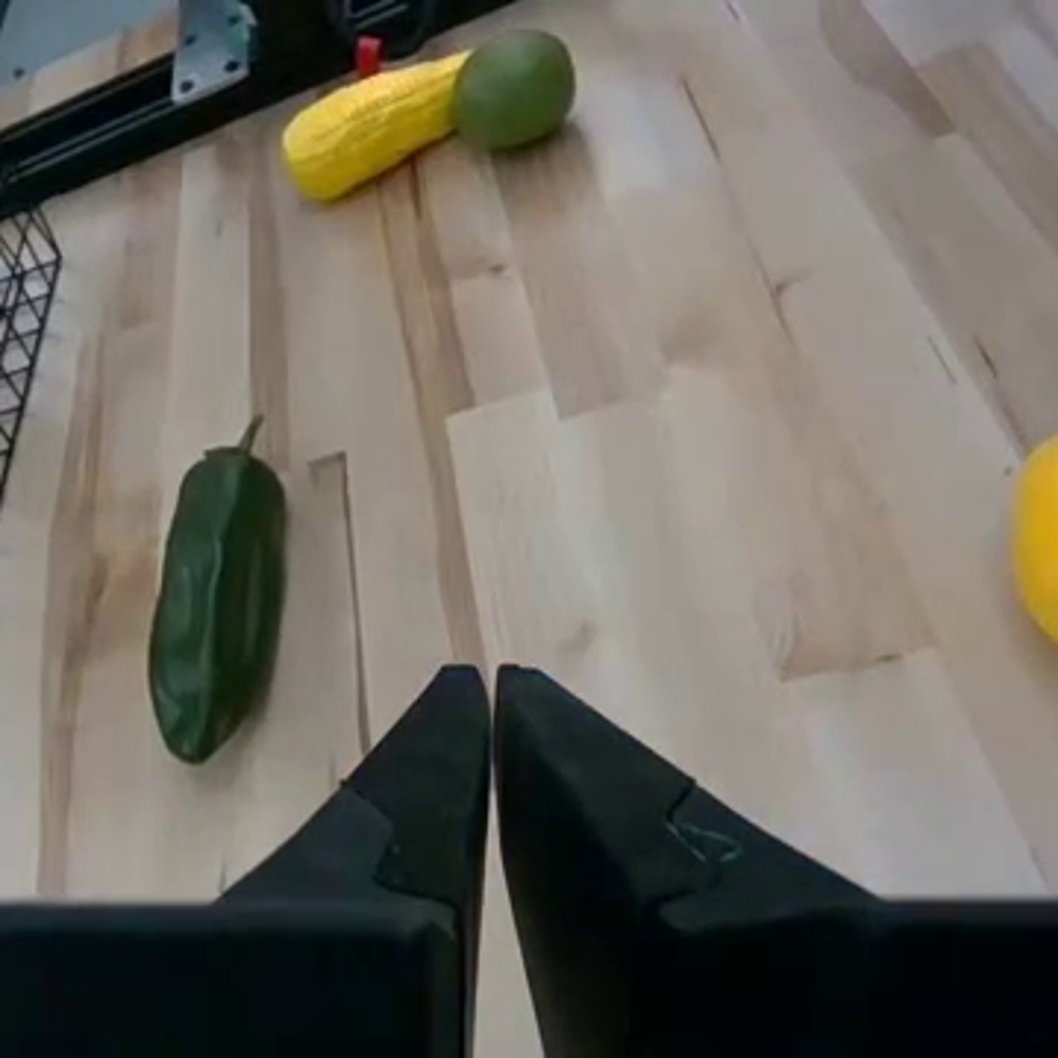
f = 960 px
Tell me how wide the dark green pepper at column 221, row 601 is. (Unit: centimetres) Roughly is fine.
5 centimeters

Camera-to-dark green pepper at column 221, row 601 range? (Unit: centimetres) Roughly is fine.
34 centimeters

